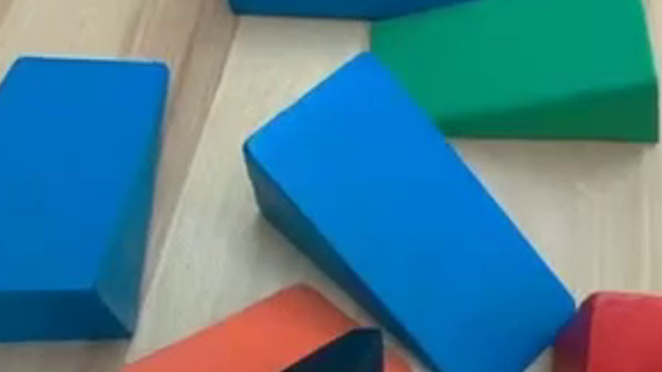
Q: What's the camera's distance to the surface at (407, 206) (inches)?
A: 5.2 in.
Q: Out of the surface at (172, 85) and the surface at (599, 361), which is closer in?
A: Going with the surface at (599, 361).
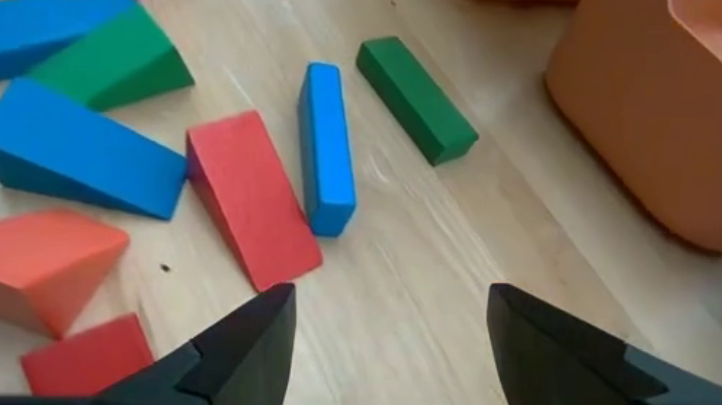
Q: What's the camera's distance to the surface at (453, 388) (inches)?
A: 6.7 in.
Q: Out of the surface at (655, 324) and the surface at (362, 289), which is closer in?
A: Going with the surface at (362, 289).
